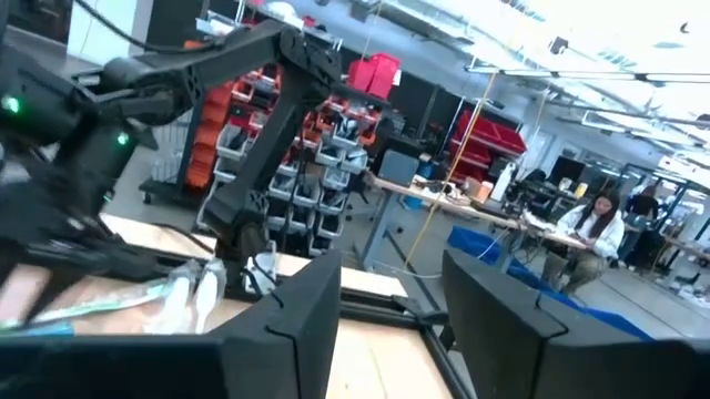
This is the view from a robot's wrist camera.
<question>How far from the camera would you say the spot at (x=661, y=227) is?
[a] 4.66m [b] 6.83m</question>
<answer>a</answer>
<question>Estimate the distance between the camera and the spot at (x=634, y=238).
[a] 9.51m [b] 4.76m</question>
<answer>b</answer>
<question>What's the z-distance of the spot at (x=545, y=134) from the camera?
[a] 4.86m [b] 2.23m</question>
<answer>a</answer>
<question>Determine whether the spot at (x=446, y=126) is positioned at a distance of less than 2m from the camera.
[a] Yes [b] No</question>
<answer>b</answer>
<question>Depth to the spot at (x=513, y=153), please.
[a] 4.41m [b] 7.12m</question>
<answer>a</answer>
